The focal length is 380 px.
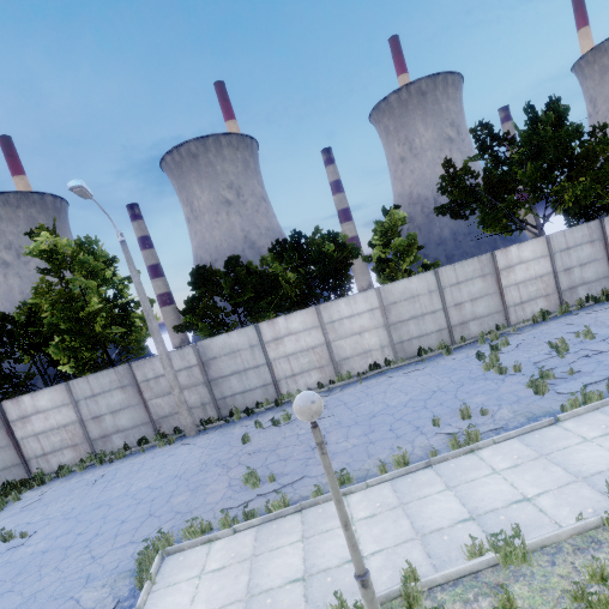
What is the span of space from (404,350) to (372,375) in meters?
2.20

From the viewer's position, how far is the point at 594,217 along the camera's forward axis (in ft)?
80.1

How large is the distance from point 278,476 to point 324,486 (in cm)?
172

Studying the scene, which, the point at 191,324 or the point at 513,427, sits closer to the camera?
the point at 513,427

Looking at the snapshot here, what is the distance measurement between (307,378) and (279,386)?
1.34m

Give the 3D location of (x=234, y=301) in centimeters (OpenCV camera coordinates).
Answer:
(-360, -5, 2037)

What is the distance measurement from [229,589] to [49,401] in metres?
15.0

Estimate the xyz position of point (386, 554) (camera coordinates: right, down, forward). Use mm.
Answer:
(1344, 4113, 5884)

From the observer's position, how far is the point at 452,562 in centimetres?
527

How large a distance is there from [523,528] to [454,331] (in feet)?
43.5

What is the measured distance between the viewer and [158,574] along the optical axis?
7.39 meters

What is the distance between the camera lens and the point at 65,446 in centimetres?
1756

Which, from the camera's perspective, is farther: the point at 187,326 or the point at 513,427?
the point at 187,326

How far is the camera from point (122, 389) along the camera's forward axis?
17.6 metres

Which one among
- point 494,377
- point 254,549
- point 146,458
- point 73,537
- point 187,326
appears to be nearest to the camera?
point 254,549

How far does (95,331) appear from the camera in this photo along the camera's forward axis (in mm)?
17923

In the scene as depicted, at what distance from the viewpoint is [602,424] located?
24.5 ft

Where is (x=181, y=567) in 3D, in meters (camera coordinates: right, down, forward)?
(-2.43, 5.24, 7.38)

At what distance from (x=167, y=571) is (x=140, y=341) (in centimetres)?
1509

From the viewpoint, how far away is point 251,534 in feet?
25.4

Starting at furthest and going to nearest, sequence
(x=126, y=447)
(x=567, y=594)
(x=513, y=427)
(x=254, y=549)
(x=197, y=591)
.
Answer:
1. (x=126, y=447)
2. (x=513, y=427)
3. (x=254, y=549)
4. (x=197, y=591)
5. (x=567, y=594)

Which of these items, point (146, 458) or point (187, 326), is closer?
point (146, 458)

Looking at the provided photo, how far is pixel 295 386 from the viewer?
17823mm
